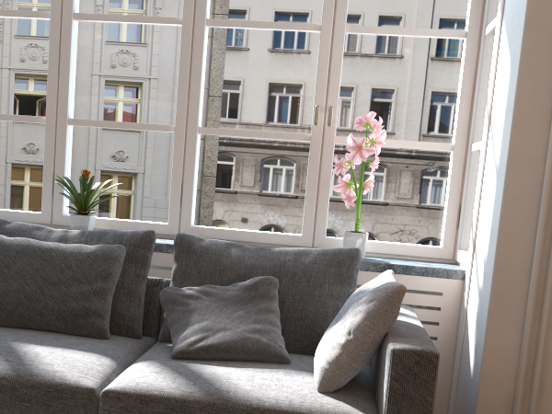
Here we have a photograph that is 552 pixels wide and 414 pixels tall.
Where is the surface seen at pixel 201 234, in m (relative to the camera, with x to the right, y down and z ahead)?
(-0.38, 0.14, 4.17)

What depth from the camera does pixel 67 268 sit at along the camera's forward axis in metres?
3.41

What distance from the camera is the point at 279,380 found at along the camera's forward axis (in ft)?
9.50

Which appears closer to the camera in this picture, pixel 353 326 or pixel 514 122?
pixel 353 326

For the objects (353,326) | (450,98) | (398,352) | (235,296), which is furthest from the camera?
(450,98)

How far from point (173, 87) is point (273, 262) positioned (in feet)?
187

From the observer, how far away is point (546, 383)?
313 cm

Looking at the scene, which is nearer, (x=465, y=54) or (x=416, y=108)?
(x=465, y=54)

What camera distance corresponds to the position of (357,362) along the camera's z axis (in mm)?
2816

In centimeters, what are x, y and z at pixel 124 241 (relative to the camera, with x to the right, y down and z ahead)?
(-68, 15, 360)

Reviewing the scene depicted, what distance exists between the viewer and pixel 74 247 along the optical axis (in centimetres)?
349

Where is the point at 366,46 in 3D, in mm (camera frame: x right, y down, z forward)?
(6066, -10820, 57585)

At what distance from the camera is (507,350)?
3142mm

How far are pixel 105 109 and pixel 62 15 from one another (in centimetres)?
5741

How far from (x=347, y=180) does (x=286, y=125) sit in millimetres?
55193

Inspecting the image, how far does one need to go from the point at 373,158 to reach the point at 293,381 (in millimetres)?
54998

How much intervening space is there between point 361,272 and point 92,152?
58295 millimetres

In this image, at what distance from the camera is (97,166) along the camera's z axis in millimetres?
60147

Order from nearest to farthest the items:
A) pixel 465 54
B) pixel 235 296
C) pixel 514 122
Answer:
pixel 514 122 → pixel 235 296 → pixel 465 54

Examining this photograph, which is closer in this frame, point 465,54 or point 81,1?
point 465,54

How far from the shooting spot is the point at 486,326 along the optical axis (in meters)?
3.15

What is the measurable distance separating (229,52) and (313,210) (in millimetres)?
56845

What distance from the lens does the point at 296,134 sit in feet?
13.6
